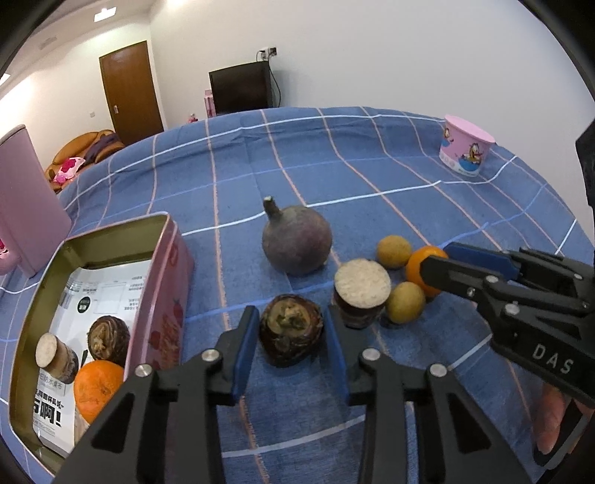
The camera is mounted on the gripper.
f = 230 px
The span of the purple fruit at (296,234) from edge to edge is 5 cm.
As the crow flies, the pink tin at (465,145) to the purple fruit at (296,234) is 34 cm.
